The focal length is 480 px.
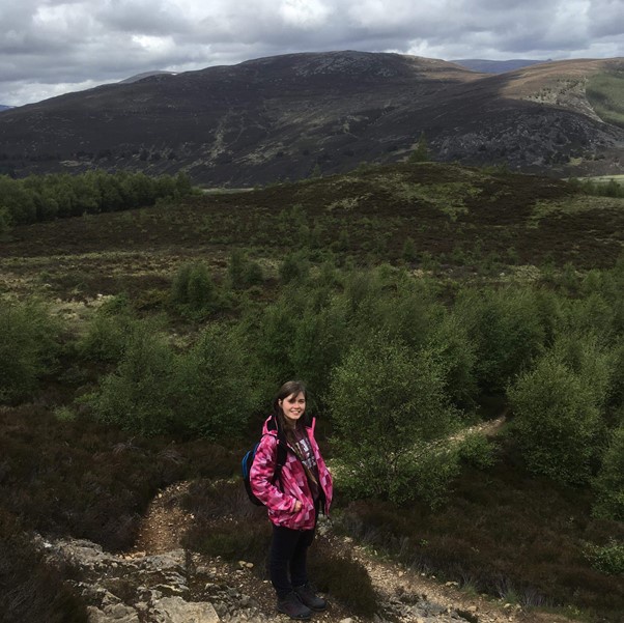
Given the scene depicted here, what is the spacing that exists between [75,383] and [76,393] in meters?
1.91

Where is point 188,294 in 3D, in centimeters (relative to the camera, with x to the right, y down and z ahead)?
(-943, -126, 3672)

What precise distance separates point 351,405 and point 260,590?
700 cm

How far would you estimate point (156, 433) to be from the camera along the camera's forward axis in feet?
55.4

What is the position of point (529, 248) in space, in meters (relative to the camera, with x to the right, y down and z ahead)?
(27.76, -8.08, 61.62)

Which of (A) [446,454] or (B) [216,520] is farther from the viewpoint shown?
(A) [446,454]

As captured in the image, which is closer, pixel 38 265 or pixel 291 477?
pixel 291 477

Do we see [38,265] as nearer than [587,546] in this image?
No

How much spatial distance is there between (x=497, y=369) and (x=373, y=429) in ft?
56.4

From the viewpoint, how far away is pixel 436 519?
41.8ft

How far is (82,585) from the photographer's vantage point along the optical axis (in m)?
6.80

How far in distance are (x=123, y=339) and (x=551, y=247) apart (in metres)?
55.6

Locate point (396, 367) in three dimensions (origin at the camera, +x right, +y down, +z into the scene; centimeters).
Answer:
(239, 158, 1362)

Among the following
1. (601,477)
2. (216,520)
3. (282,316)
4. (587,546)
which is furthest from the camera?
(282,316)

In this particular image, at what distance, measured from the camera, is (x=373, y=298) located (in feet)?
92.1

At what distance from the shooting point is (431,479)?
46.0 feet

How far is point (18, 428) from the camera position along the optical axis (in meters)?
13.9

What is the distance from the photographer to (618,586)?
10.8 meters

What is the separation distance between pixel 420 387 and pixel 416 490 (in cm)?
314

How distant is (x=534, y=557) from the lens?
12.1m

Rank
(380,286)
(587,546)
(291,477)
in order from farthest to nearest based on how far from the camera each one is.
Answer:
(380,286), (587,546), (291,477)

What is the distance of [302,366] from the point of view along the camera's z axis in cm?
2286

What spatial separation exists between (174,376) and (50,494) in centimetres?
856
